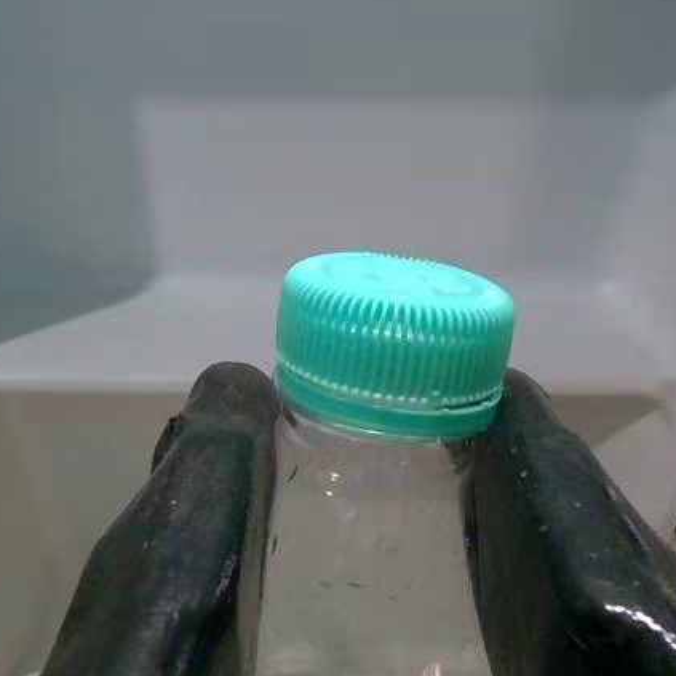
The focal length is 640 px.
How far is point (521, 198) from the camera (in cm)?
26.2
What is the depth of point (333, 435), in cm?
7.9
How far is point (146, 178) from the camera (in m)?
0.258
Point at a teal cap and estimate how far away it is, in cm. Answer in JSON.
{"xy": [395, 341], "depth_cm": 7.2}
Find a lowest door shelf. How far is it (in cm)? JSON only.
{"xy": [182, 347], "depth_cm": 25.3}
